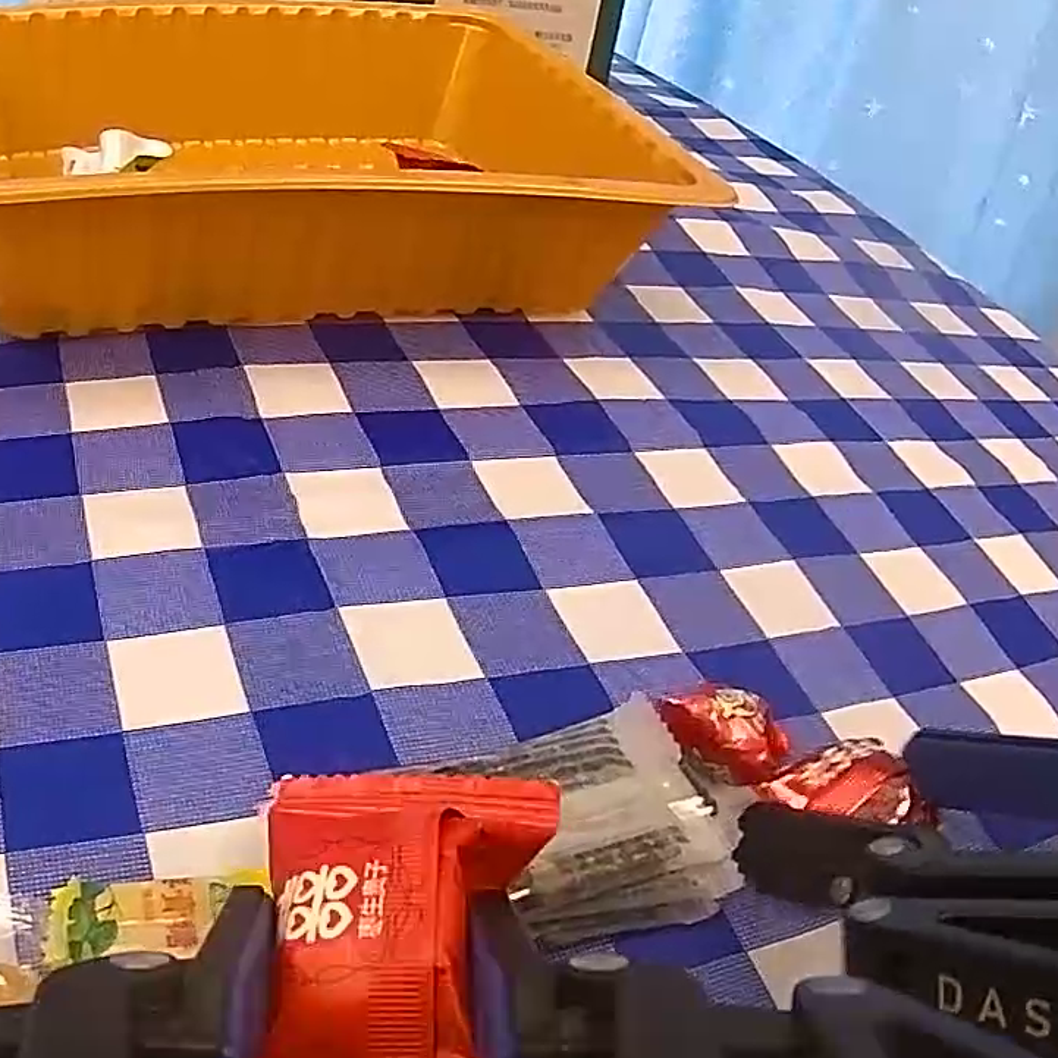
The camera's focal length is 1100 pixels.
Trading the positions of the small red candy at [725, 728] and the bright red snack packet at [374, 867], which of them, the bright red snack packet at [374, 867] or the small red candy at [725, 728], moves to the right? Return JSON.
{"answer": "the bright red snack packet"}

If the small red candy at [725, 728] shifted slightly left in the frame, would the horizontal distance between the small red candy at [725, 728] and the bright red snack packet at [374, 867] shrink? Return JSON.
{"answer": "yes"}

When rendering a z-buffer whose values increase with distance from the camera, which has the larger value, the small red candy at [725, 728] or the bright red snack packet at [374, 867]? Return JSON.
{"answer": "the small red candy"}

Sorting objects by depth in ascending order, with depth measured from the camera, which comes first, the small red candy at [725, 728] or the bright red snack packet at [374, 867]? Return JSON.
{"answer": "the bright red snack packet"}

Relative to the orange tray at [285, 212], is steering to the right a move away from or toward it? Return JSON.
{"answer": "away from"}

